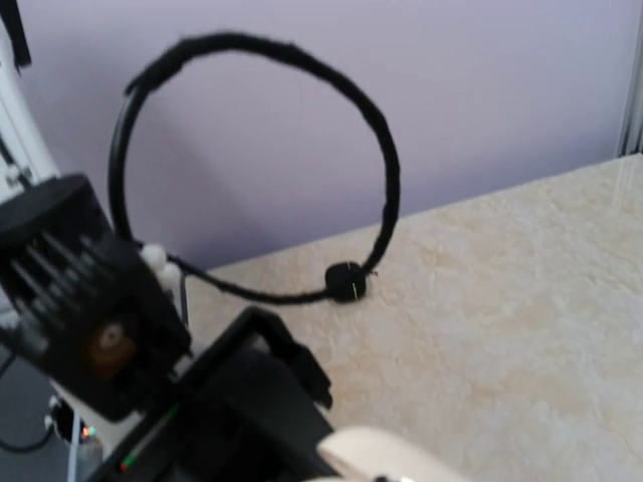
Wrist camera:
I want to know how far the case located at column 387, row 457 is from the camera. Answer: Maybe 10.9 centimetres.
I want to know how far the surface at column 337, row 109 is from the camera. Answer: Maybe 61.6 centimetres.
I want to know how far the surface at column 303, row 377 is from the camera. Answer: Maybe 19.9 centimetres.
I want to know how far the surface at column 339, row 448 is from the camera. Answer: Maybe 11.1 centimetres.
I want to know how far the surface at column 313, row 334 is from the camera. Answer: Maybe 53.9 centimetres.
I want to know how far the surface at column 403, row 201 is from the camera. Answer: Maybe 72.4 centimetres.
